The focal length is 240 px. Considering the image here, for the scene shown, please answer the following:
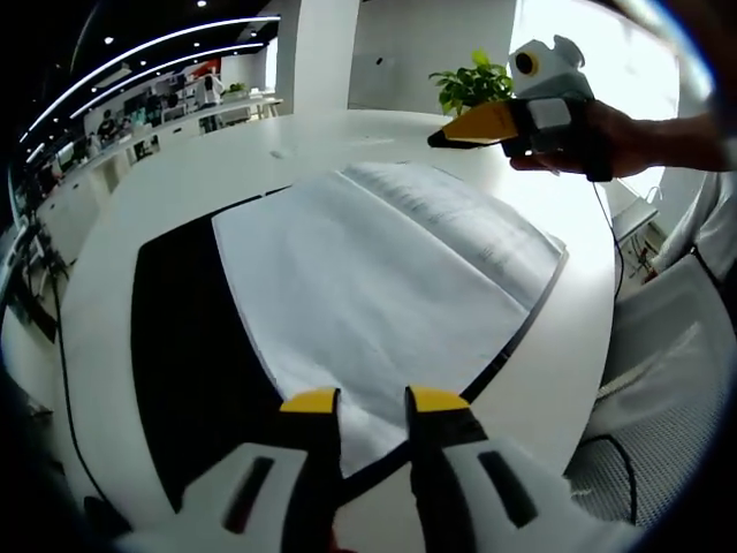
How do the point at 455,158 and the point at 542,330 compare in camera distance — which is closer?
the point at 542,330

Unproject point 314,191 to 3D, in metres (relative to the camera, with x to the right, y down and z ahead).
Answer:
(-0.071, -0.106, 0.285)

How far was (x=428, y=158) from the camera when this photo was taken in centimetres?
46.2

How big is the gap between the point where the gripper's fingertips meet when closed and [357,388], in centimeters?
2.1

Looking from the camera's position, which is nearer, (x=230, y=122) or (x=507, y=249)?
(x=507, y=249)

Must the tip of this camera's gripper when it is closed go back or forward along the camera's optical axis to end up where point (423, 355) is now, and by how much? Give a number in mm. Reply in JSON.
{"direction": "forward", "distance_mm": 33}

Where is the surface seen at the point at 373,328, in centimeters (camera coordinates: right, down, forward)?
(0.1, 3.5, 16.1)

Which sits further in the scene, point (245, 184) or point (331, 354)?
point (245, 184)

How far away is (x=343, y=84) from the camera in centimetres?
226.0

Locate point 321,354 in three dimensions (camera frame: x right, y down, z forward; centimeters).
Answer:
(-3.2, 4.9, 14.5)

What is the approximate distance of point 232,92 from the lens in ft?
9.38

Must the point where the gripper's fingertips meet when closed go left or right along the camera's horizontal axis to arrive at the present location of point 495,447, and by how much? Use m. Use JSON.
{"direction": "right", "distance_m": 0.034}

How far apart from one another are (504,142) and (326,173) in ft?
0.79

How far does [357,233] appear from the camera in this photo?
23.0 centimetres

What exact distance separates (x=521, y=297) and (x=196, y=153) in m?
0.74

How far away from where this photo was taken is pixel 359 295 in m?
0.18

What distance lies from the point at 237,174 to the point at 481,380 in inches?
17.08

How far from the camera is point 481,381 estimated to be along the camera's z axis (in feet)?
0.46

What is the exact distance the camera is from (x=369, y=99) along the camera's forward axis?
2.76m

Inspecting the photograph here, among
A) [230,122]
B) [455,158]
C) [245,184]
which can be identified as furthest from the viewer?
[230,122]

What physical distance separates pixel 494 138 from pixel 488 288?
0.12 m

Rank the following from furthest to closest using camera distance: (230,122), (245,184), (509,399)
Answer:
1. (230,122)
2. (245,184)
3. (509,399)

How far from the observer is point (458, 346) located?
155 millimetres

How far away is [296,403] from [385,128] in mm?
768

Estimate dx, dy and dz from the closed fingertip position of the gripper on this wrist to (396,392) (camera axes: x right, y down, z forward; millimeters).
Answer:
(11, 10, 16)

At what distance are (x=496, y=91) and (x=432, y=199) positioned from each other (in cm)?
68.4

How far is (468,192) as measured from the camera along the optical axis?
0.34m
